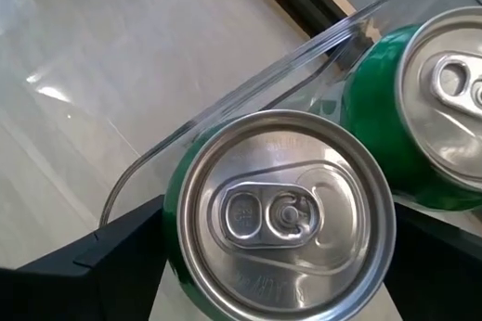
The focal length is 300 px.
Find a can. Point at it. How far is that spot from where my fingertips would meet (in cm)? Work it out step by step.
Where the fingertips would meet: pixel (269, 206), depth ≈ 10.9 cm
Can: pixel (280, 210), depth ≈ 8.6 cm
Forward = object depth − fingertip depth = 8.6 − 10.9 = -2.3 cm
Right of the fingertips ≈ 0.1 cm
Down from the fingertips ≈ -0.3 cm
Straight-line distance = √(forward² + right² + down²) = √((-2.3)² + 0.1² + (-0.3)²) = 2.3 cm
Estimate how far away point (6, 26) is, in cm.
21.2
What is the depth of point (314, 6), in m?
0.225
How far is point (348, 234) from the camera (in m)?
0.086
